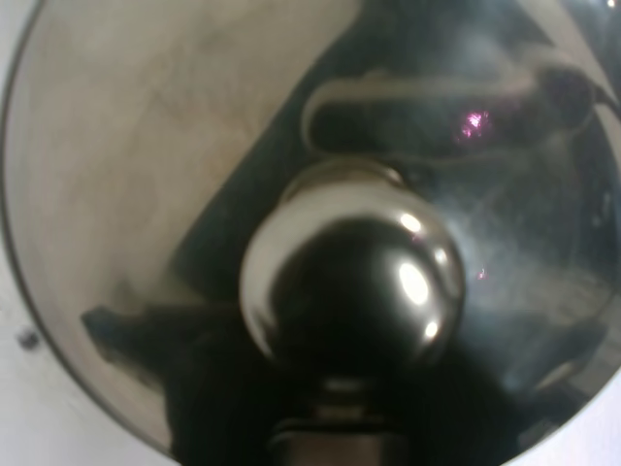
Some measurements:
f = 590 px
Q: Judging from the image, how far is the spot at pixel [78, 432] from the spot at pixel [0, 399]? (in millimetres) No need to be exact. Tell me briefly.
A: Roughly 35 mm in a straight line.
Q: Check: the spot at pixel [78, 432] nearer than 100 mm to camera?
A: no
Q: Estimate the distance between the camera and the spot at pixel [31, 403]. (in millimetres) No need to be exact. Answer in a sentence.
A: The depth is 251 mm.
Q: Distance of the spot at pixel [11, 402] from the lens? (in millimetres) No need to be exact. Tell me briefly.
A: About 252 mm from the camera.
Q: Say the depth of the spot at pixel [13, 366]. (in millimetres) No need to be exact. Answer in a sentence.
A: It's 246 mm away.
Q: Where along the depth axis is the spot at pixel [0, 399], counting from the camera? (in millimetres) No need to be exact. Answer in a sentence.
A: That's 252 mm.
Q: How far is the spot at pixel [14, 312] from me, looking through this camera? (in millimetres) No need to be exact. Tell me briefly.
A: 239 mm from the camera.
